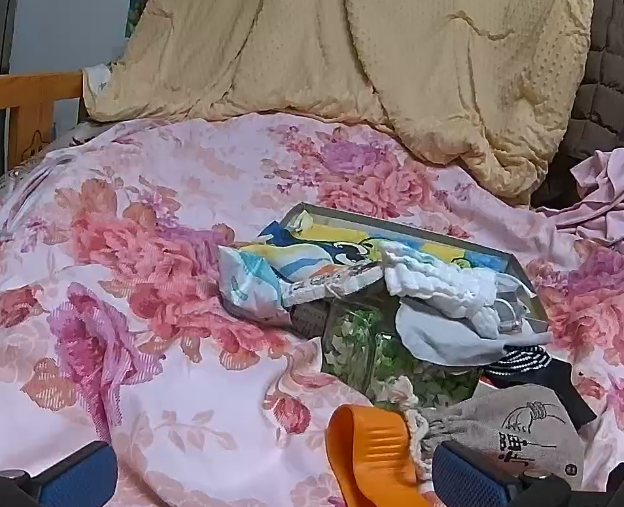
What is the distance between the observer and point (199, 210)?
24.92 inches

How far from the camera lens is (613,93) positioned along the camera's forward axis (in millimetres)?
888

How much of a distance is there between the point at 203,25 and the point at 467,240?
0.896 m

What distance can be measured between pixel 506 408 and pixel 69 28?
1.688 metres

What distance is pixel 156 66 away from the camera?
1.148 m

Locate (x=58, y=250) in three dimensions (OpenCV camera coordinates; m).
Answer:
(-0.224, -0.008, 0.395)

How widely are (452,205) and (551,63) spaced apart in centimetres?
44.3

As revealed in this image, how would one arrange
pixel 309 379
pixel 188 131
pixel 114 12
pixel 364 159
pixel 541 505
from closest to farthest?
1. pixel 541 505
2. pixel 309 379
3. pixel 188 131
4. pixel 364 159
5. pixel 114 12

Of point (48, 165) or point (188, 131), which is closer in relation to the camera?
point (48, 165)

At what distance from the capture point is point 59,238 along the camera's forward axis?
40.9 centimetres

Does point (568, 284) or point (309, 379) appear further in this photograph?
point (568, 284)

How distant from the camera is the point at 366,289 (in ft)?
1.351

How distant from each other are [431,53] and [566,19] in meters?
0.368

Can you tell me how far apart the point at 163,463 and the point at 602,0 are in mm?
1256

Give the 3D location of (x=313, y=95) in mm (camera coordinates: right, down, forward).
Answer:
(7, -347, 1038)

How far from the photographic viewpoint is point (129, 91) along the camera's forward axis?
0.993 m

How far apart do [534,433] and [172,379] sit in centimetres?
25.2

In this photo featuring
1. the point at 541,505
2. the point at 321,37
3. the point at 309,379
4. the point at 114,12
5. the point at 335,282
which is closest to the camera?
the point at 541,505

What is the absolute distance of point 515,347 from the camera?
374 millimetres

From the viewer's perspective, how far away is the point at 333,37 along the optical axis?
3.758 ft

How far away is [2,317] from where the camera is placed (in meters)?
0.295

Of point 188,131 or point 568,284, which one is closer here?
point 568,284

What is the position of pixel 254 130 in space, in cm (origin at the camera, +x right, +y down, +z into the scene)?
(-11.5, -25.4, 98.1)
